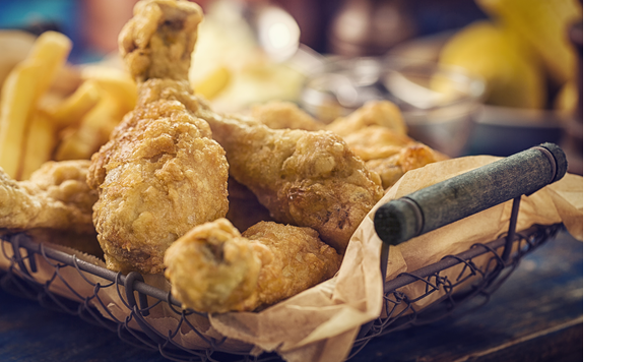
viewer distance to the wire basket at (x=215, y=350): 37.2 cm.
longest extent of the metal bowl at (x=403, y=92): 11.3 cm.
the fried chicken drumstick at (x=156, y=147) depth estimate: 37.6 cm.
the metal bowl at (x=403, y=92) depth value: 65.5 cm.
